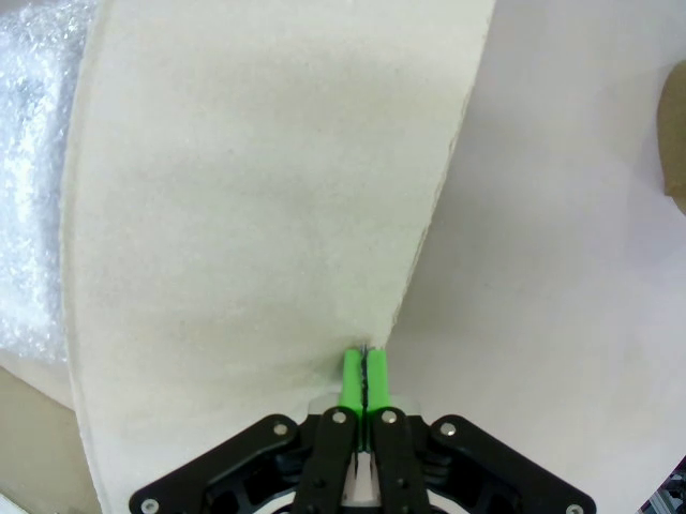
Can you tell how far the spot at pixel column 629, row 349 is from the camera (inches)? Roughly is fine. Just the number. 8
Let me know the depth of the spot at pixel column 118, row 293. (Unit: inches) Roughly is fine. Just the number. 4
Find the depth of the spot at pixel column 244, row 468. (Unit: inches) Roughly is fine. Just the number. 3
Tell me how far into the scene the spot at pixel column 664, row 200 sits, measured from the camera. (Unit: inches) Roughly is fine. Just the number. 7
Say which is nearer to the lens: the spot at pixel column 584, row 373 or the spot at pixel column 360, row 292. spot at pixel column 360, row 292
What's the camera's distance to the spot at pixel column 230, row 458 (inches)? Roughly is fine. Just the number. 3
